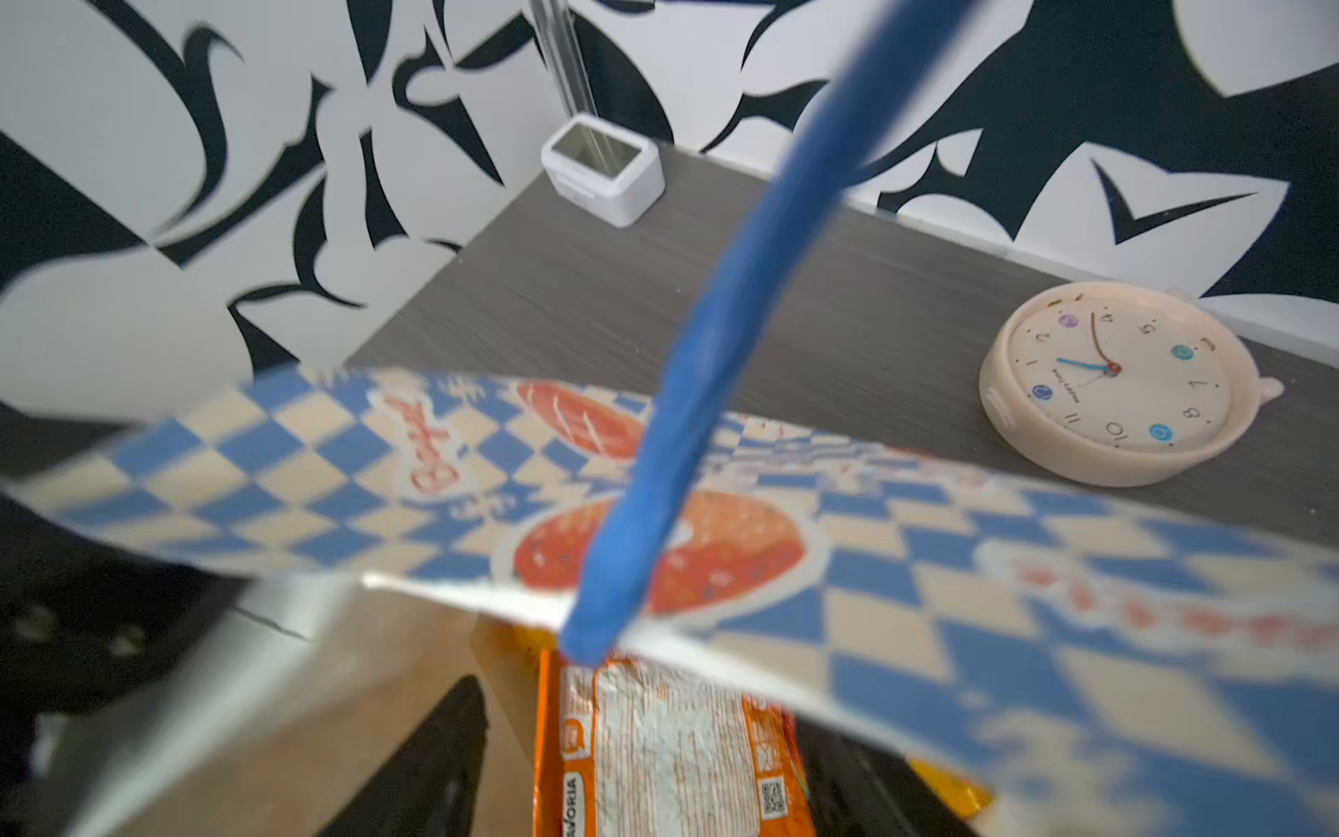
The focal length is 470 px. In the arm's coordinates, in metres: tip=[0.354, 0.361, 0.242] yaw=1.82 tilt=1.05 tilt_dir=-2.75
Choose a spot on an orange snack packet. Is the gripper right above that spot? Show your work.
Orange snack packet: pixel (653, 754)
Going straight down, the gripper lands at: (706, 714)
Error right in the picture ≈ -0.021 m
Error up in the picture ≈ -0.012 m
Picture right, in the arm's axes = (cos(yaw), sin(yaw)) = (cos(1.82), sin(1.82)) = (-0.247, 0.969)
Picture up, in the arm's axes = (-sin(yaw), cos(yaw)) = (-0.969, -0.247)
Move = error right · picture right + error up · picture up = -0.021 · (-0.247, 0.969) + (-0.012) · (-0.969, -0.247) = (0.017, -0.017) m
Target = tip + move = (0.354, 0.361) + (0.017, -0.017) = (0.371, 0.344) m
Distance to move = √(0.017² + (-0.017)²) = 0.024 m
Lined up (within 0.02 m)? 0.024 ≥ 0.02, so no
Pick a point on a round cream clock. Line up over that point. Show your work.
Round cream clock: pixel (1116, 377)
Going straight down, the gripper lands at: (706, 714)
Error right in the picture ≈ 0.260 m
Error up in the picture ≈ 0.167 m
Picture right, in the arm's axes = (cos(yaw), sin(yaw)) = (cos(1.82), sin(1.82)) = (-0.247, 0.969)
Picture up, in the arm's axes = (-sin(yaw), cos(yaw)) = (-0.969, -0.247)
Move = error right · picture right + error up · picture up = 0.260 · (-0.247, 0.969) + 0.167 · (-0.969, -0.247) = (-0.226, 0.211) m
Target = tip + move = (0.354, 0.361) + (-0.226, 0.211) = (0.128, 0.572) m
Distance to move = √((-0.226)² + 0.211²) = 0.309 m
Already lined up (within 0.02 m)? 0.309 ≥ 0.02, so no
